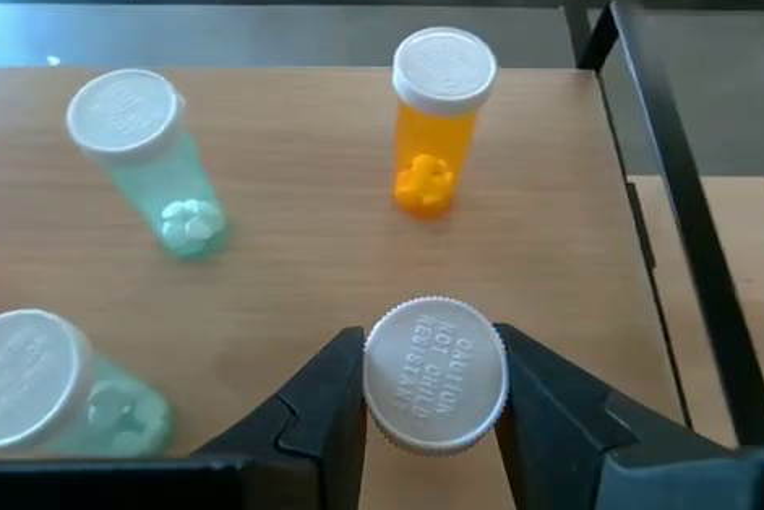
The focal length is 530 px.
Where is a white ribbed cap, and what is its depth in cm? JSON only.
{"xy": [124, 116], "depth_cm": 12.7}
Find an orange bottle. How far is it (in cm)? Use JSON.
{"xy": [445, 67], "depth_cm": 13.7}
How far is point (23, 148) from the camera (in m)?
0.198
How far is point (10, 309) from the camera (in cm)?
17.0
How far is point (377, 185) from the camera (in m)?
0.194
